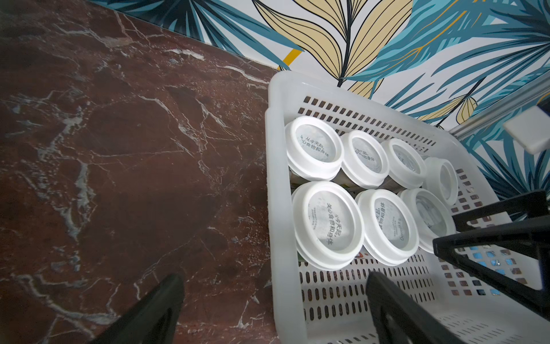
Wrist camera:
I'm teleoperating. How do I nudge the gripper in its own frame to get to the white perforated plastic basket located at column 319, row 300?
The move is 4.9 cm right, 12.4 cm down and 6.5 cm forward.
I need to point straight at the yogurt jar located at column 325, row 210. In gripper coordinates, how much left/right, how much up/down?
To line the gripper up with the yogurt jar located at column 325, row 210 in its own frame, it should move 4.7 cm right and 2.3 cm down.
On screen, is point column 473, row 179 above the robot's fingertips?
Yes.
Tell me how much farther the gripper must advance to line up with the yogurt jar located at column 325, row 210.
Roughly 8.1 cm ahead of the tips.
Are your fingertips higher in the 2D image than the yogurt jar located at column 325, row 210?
No.
